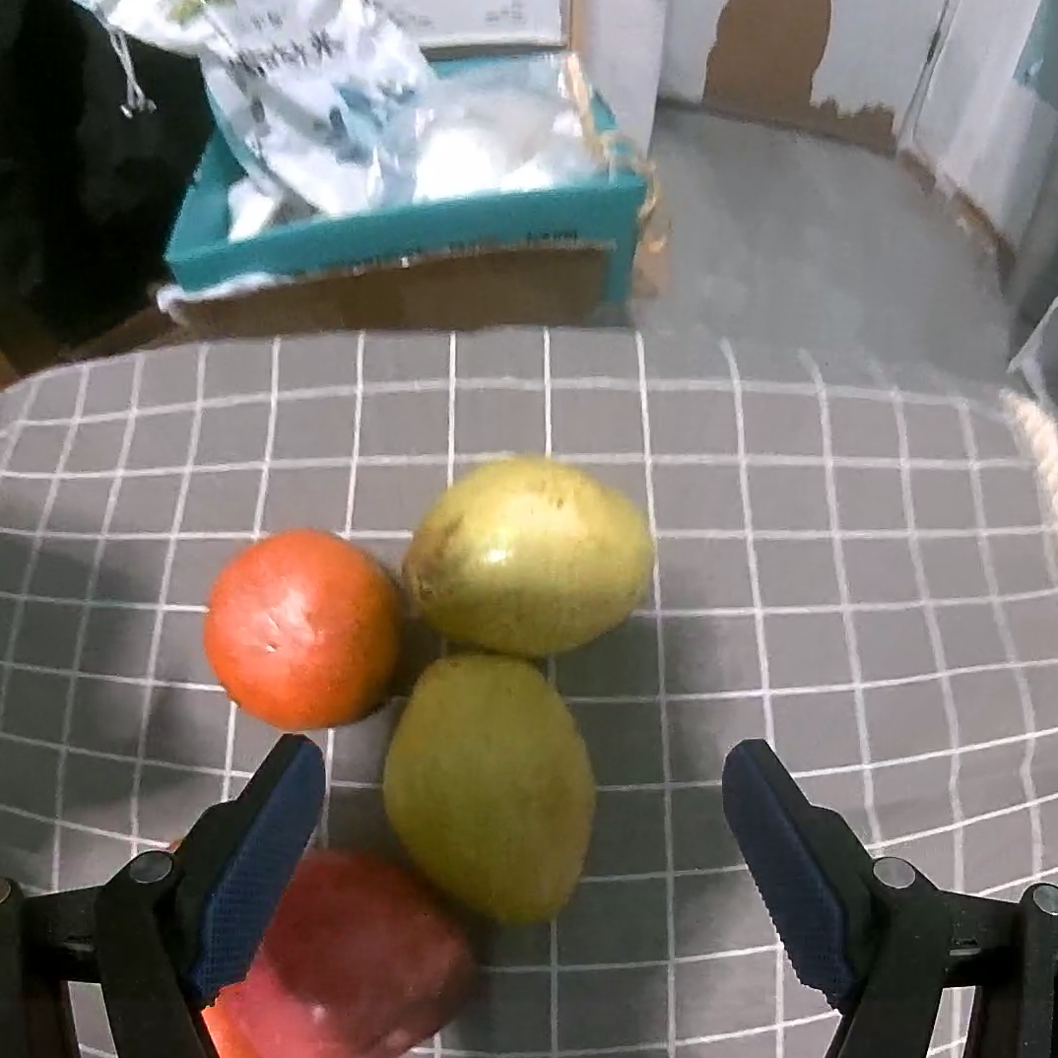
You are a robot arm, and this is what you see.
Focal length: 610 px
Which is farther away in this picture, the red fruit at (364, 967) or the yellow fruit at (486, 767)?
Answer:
The yellow fruit
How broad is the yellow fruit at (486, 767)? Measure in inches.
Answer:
2.3 inches
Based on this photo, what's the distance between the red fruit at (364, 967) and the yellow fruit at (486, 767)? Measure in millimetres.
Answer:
62 millimetres
